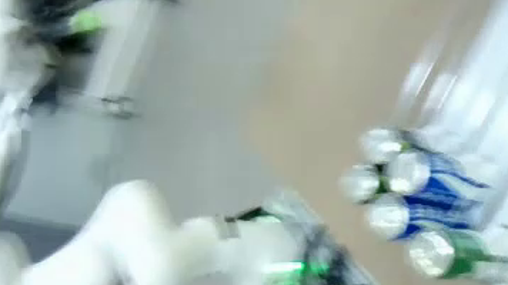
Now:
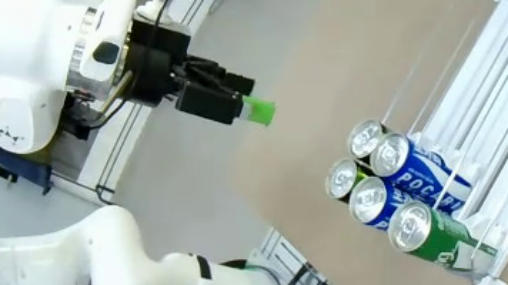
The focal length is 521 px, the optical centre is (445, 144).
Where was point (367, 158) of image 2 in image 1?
[386, 166]
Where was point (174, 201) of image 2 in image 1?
[185, 113]
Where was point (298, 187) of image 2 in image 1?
[315, 156]
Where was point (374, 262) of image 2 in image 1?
[394, 245]
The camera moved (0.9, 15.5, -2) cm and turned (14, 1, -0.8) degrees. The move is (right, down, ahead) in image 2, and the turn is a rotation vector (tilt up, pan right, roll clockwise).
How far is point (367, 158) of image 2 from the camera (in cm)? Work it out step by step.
Same point in image 1: (386, 166)
Lens distortion: small
With the camera's turn undone = (386, 166) rotated by (-14, -1, 0.8) degrees = (373, 297)
Parallax in y = 297 − 158 = 139 px
Pixels from centre = 297 − 144 = 153 px
Depth = (focal length × move down − pixels from centre × move ahead) / parallax = (521 × 15.5 − 153 × (-2)) / 139 = (8075.5 − (-306)) / 139 = 8381.5 / 139 = 60.3 cm
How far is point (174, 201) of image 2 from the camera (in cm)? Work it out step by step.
Same point in image 1: (185, 113)
Lens distortion: too large to triangulate
Depth ≈ 308.7 cm
